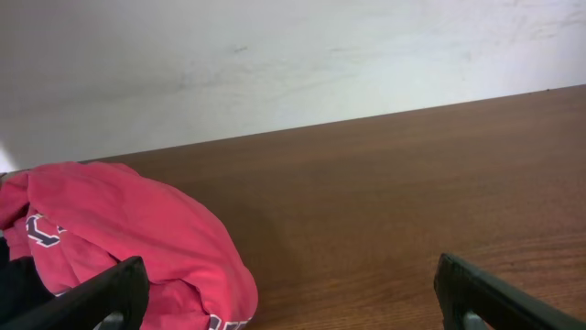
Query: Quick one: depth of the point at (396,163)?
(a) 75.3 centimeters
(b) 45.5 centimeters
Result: b
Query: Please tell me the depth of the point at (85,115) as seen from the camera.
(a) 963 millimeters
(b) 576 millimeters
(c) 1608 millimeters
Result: b
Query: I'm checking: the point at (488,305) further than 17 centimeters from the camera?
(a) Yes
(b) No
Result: b
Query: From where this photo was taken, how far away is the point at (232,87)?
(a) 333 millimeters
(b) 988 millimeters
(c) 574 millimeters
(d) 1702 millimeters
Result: c
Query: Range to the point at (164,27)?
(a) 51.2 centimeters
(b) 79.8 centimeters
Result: a
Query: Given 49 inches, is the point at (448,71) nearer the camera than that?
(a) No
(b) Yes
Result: b
